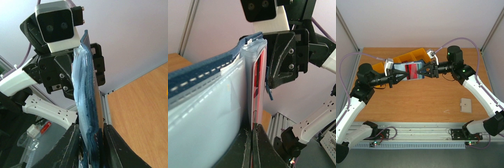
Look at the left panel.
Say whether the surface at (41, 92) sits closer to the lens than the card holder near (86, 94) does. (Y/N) N
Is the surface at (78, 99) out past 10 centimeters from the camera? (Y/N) N
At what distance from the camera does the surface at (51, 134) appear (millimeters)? 827 millimeters
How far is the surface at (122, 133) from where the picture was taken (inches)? 20.8 inches
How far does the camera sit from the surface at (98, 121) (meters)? 0.078 meters
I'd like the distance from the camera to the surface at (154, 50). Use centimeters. 67.1 centimeters
